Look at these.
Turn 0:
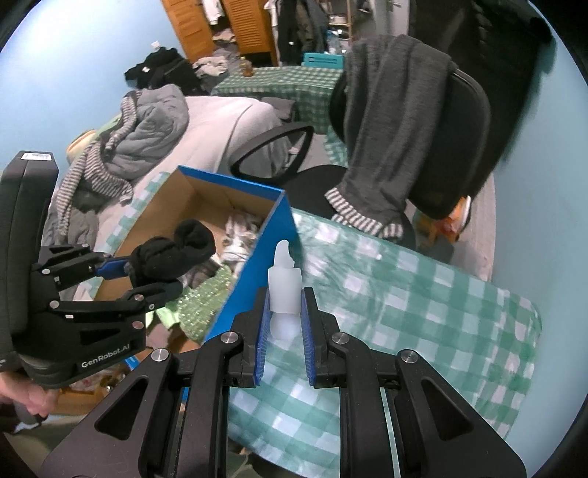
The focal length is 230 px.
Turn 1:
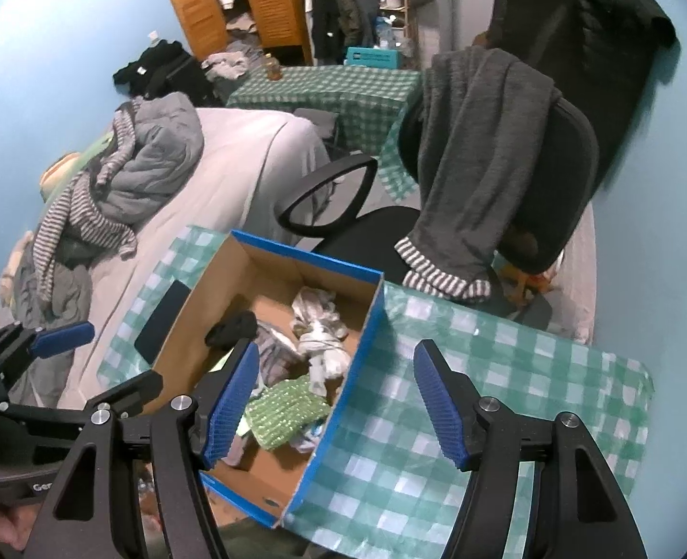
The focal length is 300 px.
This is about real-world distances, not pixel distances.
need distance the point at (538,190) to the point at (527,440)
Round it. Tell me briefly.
About 53 cm, straight-line.
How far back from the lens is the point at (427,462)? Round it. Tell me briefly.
32 cm or so.
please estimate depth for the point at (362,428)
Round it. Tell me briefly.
I'd estimate 35 cm.
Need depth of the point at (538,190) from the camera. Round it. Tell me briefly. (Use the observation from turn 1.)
Depth: 45 cm.
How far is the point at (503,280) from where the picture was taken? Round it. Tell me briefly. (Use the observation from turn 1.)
It's roughly 85 cm from the lens.
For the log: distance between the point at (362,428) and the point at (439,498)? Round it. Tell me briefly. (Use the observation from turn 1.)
About 14 cm.
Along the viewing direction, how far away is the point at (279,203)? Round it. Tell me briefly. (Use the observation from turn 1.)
Close to 65 cm.
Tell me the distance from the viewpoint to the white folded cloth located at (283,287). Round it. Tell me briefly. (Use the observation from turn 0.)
Looks like 11 cm.
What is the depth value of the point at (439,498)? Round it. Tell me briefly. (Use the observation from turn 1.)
About 29 cm from the camera.
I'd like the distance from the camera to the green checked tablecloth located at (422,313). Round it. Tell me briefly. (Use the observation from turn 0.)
Estimated at 28 cm.
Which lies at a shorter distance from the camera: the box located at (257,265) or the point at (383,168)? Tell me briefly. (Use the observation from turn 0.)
The box located at (257,265) is nearer the lens.
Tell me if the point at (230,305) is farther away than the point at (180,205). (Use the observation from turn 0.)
No.
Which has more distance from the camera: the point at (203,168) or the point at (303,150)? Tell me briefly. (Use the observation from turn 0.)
The more distant is the point at (203,168).
